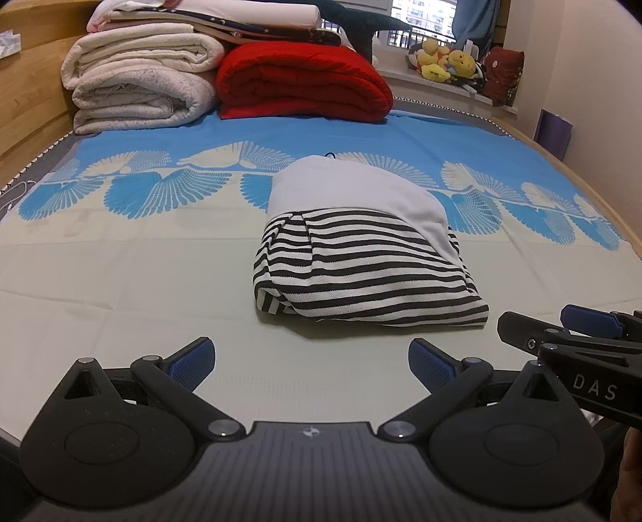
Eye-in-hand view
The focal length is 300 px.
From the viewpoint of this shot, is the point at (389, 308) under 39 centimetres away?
yes
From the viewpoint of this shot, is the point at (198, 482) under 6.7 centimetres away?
yes
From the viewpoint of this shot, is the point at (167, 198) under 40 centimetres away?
no
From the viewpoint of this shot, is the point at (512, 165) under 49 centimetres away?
no
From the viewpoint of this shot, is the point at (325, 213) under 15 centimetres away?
no
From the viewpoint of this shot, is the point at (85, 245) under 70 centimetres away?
yes
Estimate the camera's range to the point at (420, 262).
32.1 centimetres
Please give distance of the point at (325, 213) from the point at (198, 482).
32.0 centimetres
